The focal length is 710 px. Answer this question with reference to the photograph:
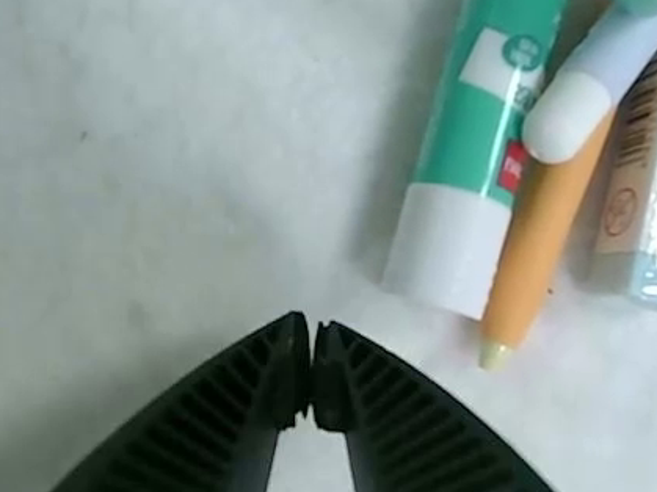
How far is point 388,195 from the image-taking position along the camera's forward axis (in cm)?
14.2

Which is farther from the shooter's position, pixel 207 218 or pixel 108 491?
pixel 207 218

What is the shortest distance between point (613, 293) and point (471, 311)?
0.033m

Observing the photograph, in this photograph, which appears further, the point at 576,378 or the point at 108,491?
the point at 576,378

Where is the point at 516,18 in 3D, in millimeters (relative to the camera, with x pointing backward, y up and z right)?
(-128, 42, 34)

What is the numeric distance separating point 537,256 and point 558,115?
0.027 metres

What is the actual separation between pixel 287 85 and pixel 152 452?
7.8cm

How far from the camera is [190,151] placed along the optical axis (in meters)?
0.142

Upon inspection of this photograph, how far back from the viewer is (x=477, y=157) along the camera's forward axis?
12.6 cm

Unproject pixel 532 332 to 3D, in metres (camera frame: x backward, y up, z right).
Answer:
(-0.143, -0.018, 0.042)

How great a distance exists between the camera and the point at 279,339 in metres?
0.126

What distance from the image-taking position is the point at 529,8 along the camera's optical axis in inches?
5.06

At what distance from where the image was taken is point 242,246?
0.141 metres

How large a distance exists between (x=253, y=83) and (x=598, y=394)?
0.311 feet

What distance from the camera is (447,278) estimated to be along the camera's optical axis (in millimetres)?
125

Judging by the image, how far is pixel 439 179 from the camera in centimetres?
12.8

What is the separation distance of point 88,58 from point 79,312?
0.049m

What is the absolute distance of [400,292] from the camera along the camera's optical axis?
0.421ft

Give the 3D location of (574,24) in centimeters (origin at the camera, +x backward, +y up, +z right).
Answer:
(-14.6, 4.6, 5.1)

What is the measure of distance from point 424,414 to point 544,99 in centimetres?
6.2

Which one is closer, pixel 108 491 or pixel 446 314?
pixel 108 491
